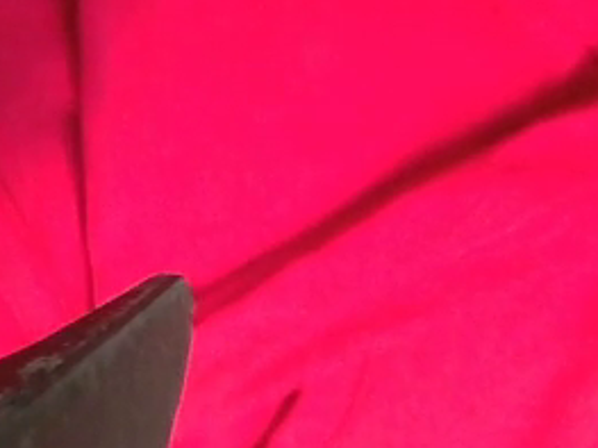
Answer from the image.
1. which one closer to camera, pixel column 483, row 333 or pixel column 471, row 7?
Comparing pixel column 483, row 333 and pixel column 471, row 7, the smaller distance from the camera belongs to pixel column 471, row 7.
2. Is the red cloth at column 430, row 87 less than 0.1 meters out from the lens? Return a boolean.
false
3. Depth reading at pixel column 524, row 178?
The depth at pixel column 524, row 178 is 0.201 meters.
4. need distance pixel column 223, row 78 to pixel column 57, row 110
Straight-line distance, pixel column 223, row 78 to pixel column 57, row 110: 0.030 meters.
5. If you stretched a string from the red cloth at column 430, row 87 straight to pixel column 483, row 333, how long would it be?
A straight line from the red cloth at column 430, row 87 to pixel column 483, row 333 would be 0.089 meters long.
